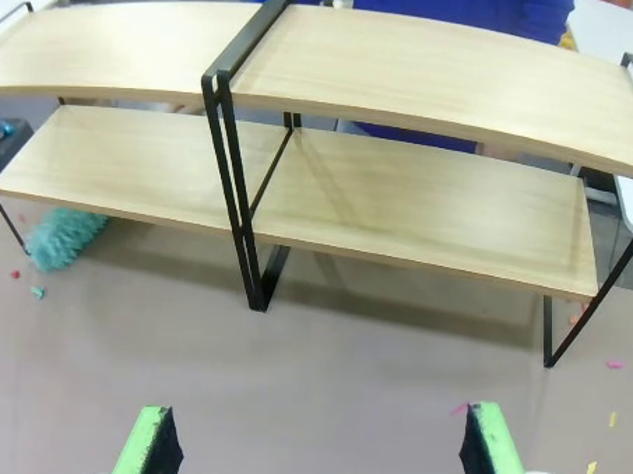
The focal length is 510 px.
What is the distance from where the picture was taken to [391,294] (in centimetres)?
69.0

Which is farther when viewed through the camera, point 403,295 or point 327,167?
point 403,295

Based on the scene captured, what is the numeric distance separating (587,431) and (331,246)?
40.5cm

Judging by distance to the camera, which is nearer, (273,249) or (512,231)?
(512,231)

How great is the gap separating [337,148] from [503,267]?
0.261m

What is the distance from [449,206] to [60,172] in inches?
20.29

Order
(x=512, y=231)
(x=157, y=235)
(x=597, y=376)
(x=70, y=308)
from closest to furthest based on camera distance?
1. (x=512, y=231)
2. (x=597, y=376)
3. (x=70, y=308)
4. (x=157, y=235)

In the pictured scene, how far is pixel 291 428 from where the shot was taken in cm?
56.9

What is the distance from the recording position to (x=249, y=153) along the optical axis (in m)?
0.649

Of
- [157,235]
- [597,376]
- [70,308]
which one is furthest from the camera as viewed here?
[157,235]

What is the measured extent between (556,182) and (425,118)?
0.314 meters

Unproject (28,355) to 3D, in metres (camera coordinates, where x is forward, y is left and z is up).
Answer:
(0.630, 0.415, -0.163)

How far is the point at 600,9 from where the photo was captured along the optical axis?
1.397m

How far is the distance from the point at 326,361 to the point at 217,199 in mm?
244

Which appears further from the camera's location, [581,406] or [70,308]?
[70,308]

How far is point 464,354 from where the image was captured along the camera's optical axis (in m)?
0.627

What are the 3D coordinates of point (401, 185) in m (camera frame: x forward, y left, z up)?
(0.600, -0.102, 0.063)

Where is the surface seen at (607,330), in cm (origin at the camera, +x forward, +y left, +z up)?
(64.1, -42.4, -12.8)

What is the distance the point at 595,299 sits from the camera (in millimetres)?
487

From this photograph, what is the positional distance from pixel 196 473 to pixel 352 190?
1.252ft

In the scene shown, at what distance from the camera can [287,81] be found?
423mm

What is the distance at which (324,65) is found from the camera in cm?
44.4

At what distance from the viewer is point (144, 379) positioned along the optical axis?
24.01 inches
